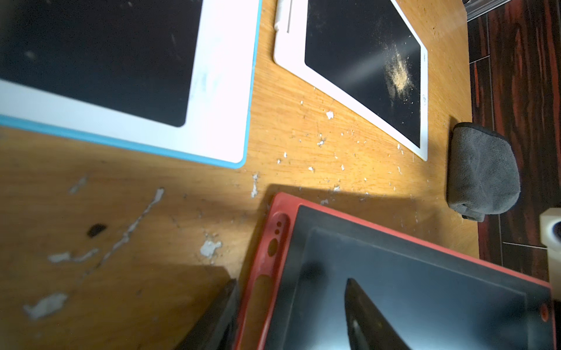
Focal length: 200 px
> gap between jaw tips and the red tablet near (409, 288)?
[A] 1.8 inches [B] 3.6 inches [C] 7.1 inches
B
